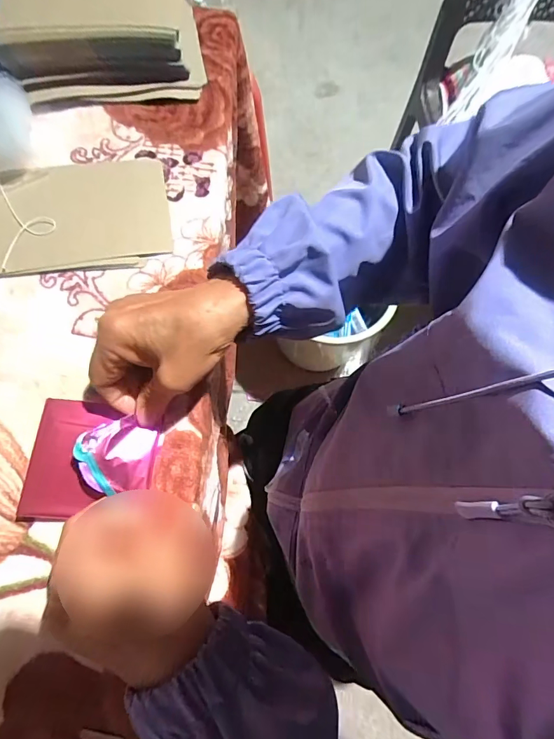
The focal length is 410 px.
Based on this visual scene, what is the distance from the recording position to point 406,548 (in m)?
0.21

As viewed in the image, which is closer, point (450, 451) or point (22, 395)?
point (450, 451)

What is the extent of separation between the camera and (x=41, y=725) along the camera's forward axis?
24.0 cm

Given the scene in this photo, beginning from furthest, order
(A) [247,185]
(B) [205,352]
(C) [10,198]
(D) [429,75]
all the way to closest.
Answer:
(D) [429,75]
(A) [247,185]
(C) [10,198]
(B) [205,352]

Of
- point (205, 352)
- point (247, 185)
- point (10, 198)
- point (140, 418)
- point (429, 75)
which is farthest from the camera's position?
point (429, 75)

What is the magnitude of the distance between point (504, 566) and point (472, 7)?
110.8 centimetres

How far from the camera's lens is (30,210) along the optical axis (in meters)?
0.37

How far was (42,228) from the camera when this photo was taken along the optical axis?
36.2 centimetres

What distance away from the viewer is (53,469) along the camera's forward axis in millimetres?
286

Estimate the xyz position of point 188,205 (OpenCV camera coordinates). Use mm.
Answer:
(-85, -157, 389)

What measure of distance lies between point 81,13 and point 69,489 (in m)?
0.51

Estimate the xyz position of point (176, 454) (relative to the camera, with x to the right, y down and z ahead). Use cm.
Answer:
(-7.7, 6.5, 30.4)

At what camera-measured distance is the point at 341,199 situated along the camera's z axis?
0.32 m

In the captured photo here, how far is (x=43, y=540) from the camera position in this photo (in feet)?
0.91

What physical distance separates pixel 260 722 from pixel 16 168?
46.7cm

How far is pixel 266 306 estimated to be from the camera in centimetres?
27.7

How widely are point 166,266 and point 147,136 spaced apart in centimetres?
15.9

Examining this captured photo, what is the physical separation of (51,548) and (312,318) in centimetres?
24.7

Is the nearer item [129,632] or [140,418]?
[129,632]

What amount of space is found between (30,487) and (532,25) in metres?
1.20

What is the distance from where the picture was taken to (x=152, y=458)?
299 millimetres

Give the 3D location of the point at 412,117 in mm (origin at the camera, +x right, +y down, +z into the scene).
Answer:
(331, -618, 1031)

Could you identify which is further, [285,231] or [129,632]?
[285,231]
